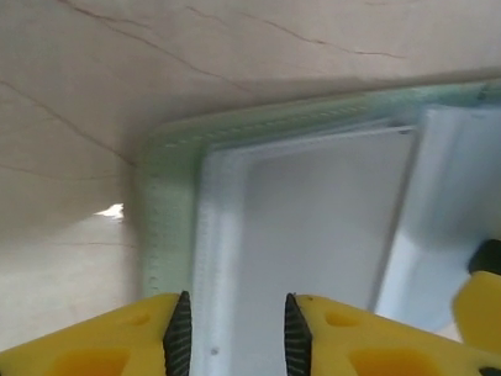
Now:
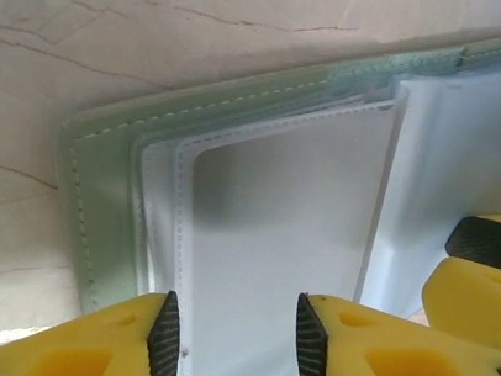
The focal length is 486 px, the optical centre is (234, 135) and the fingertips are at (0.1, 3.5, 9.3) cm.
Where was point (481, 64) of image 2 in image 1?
out of view
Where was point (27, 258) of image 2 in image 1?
[105, 233]
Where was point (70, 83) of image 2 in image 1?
[170, 76]
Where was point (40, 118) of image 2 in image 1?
[139, 105]
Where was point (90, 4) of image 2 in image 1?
[200, 10]
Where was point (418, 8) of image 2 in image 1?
[457, 44]
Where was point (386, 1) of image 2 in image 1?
[431, 36]
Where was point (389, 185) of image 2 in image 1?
[408, 201]
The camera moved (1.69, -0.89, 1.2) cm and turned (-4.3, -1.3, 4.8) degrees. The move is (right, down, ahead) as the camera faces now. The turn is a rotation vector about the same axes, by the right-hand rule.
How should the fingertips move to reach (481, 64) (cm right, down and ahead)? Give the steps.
Same point in image 1: out of view, so can't triangulate
Depth ≈ 13.1 cm
Right of the camera = (x - centre x) · depth / focal length = (481 - 234) · 13.1 / 486 = 6.7 cm
Down from the camera = (y - centre y) · depth / focal length = (64 - 135) · 13.1 / 486 = -1.9 cm
From the fingertips = (right, down, depth) - fingertips = (6.7, -1.9, 13.1) - (0.1, 3.5, 9.3) = (6.6, -5.4, 3.8) cm
Between the fingers? no
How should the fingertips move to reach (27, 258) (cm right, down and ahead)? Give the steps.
Same point in image 1: (105, 233)
Lens distortion: small
Corrected for the turn = (105, 233) rotated by (4.3, 1.3, -4.8) degrees = (125, 205)
Shift in x = 125 - 27 = 98 px
Pixels from centre = 125 - 234 = -109 px
Depth = (focal length · move right - pixels from centre · move ahead) / shift = (486 · 1.69 - (-109) · 1.2) / 98 = (821.34 - (-130.8)) / 98 = 952.14 / 98 = 9.7 cm
Right of the camera = (x - centre x) · depth / focal length = (27 - 234) · 9.7 / 486 = -4.1 cm
Down from the camera = (y - centre y) · depth / focal length = (258 - 135) · 9.7 / 486 = 2.5 cm
From the fingertips = (right, down, depth) - fingertips = (-4.1, 2.5, 9.7) - (0.1, 3.5, 9.3) = (-4.2, -1.0, 0.4) cm
Between the fingers? maybe
